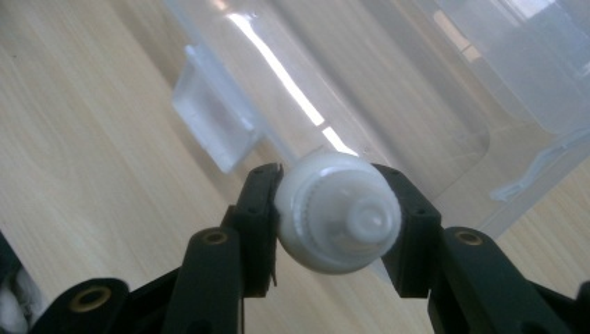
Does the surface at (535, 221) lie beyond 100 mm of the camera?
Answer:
yes
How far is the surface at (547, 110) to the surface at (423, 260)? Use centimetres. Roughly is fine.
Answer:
32 cm
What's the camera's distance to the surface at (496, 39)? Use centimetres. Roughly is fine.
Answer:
30 cm
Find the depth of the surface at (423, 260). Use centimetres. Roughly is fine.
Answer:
7 cm
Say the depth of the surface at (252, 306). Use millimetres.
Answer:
251 mm
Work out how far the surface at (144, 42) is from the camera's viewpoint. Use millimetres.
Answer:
273 mm
